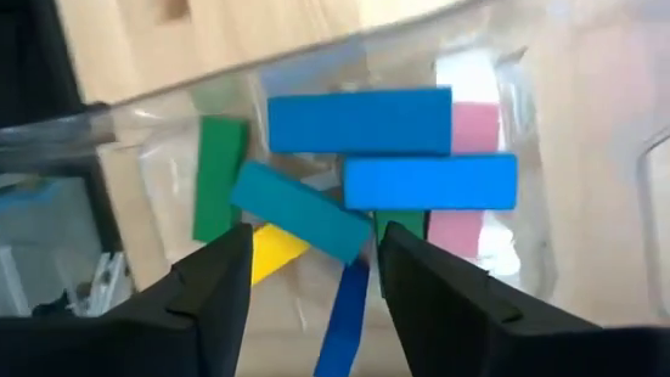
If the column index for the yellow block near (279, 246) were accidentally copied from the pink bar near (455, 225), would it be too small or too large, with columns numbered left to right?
Too large
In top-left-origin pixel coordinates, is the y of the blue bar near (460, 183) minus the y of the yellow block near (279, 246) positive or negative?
Negative
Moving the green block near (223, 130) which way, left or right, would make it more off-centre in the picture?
Left
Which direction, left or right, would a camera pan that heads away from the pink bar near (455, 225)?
Left
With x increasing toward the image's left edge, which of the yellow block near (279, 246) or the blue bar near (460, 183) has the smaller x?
The blue bar
